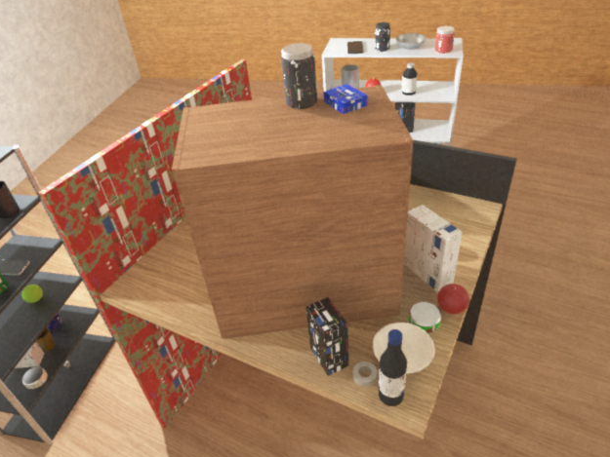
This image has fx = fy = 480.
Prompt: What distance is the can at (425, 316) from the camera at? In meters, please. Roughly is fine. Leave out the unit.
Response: 1.3

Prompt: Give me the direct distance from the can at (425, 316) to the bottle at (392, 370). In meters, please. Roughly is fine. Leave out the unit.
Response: 0.3

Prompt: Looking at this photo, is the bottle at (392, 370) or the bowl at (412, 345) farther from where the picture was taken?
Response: bowl

